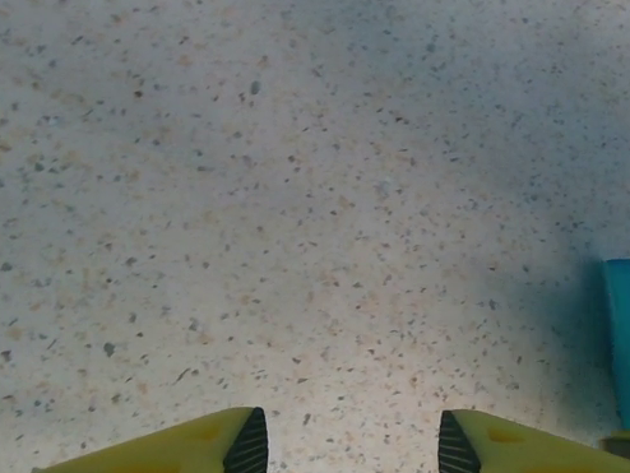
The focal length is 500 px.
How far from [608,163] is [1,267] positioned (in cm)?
27.5

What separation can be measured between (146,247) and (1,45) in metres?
0.076

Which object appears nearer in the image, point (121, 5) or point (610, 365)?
point (121, 5)

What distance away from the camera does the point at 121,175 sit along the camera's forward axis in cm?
17.0

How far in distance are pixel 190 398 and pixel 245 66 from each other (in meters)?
0.121

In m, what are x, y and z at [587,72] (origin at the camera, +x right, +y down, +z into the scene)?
(0.145, -0.088, 0.257)

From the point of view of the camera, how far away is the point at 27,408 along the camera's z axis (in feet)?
0.500

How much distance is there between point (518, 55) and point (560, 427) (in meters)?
0.181

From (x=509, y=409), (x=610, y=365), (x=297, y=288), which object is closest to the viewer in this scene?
(x=297, y=288)

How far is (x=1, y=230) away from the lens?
156 mm

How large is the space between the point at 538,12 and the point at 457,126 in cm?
8.6

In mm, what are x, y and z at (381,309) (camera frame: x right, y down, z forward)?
(27, 29, 198)

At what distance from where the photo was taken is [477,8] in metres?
0.234

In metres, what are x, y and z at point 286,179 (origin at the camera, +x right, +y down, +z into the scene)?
(-0.011, -0.022, 0.190)

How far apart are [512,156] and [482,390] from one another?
0.110m

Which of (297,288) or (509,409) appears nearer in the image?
(297,288)

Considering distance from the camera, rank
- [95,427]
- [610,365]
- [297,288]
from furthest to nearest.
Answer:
1. [610,365]
2. [297,288]
3. [95,427]

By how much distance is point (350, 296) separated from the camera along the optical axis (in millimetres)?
194

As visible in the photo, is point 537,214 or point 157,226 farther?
point 537,214

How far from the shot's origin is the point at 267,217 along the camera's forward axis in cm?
18.6

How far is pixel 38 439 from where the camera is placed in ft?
0.501

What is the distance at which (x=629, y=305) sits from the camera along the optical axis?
0.730 feet

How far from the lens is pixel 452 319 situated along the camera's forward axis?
8.25 inches
